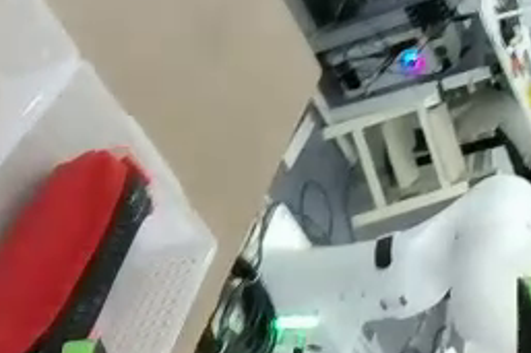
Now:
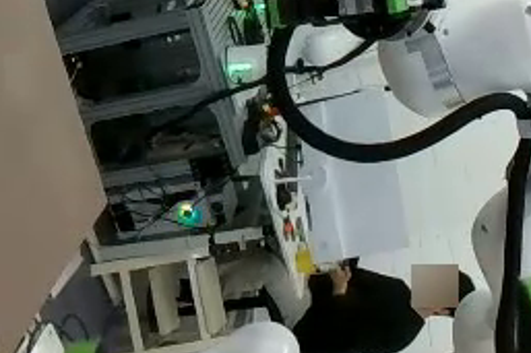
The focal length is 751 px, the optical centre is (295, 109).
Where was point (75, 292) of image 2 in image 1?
[311, 158]
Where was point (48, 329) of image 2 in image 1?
[280, 209]
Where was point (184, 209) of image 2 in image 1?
[408, 58]
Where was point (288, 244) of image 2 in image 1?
[517, 81]
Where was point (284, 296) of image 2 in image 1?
[520, 133]
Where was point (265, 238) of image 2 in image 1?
[494, 77]
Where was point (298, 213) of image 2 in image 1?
[524, 47]
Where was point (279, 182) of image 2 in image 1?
[501, 17]
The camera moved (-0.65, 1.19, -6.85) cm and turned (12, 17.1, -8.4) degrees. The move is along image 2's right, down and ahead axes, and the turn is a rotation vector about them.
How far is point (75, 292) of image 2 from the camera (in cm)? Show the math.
In image 1: (311, 158)
Lens distortion: too large to triangulate
Depth by eye ≈ 270.1 cm
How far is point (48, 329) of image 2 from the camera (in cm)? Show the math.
In image 1: (280, 209)
Lens distortion: too large to triangulate
Depth by eye ≈ 109.6 cm
